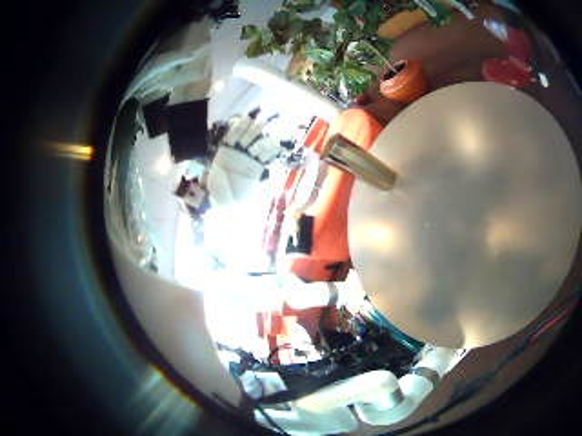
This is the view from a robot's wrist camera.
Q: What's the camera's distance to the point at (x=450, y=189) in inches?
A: Approx. 13.1 inches
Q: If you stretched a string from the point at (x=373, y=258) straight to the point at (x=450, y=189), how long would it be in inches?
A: Approx. 13.5 inches
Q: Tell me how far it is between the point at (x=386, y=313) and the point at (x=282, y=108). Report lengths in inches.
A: Approx. 232.6 inches
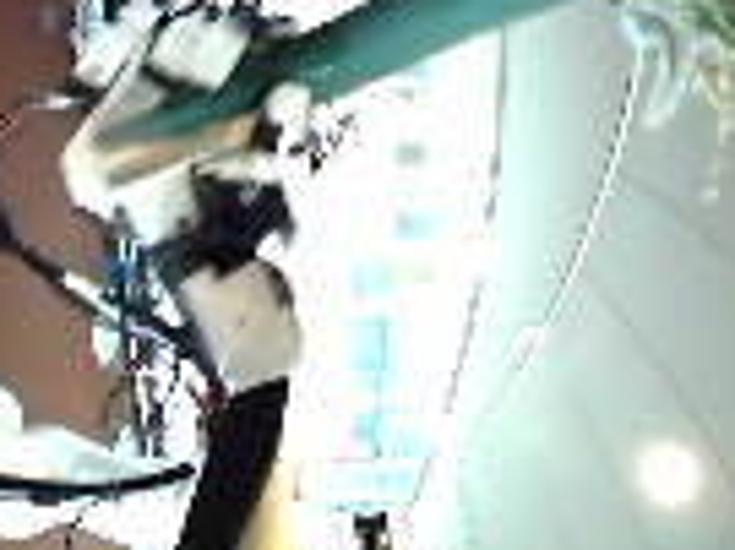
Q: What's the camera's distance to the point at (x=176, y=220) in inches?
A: Approx. 7.4 inches
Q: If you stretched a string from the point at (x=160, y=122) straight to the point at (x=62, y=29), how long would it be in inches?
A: Approx. 98.5 inches
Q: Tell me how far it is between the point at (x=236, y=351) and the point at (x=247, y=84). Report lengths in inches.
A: Approx. 4.6 inches
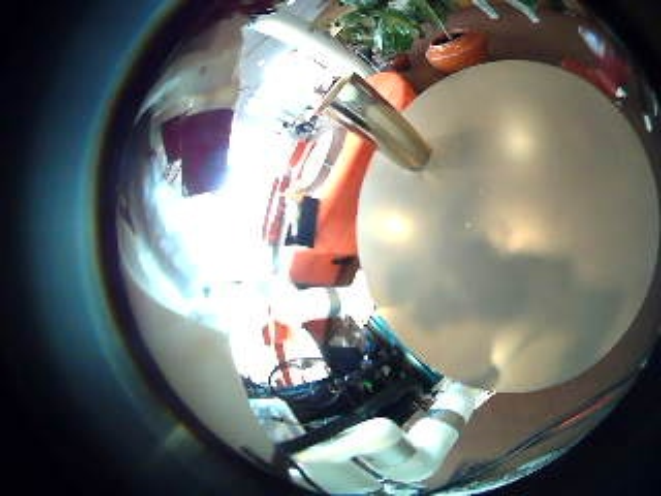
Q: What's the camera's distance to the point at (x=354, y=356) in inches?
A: Approx. 18.1 inches
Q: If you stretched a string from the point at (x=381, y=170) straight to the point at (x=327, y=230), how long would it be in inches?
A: Approx. 29.3 inches
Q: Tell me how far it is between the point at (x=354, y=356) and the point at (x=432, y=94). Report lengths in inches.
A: Approx. 40.5 inches
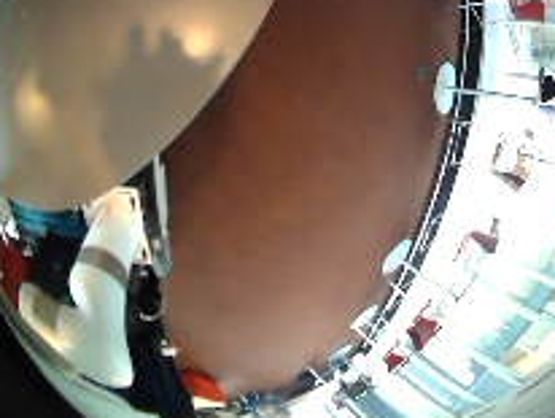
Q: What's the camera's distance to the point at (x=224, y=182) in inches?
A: Approx. 45.4 inches
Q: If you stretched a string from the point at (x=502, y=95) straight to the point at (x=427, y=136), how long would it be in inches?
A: Approx. 35.5 inches
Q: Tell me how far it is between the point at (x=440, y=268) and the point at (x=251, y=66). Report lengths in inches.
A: Approx. 126.7 inches
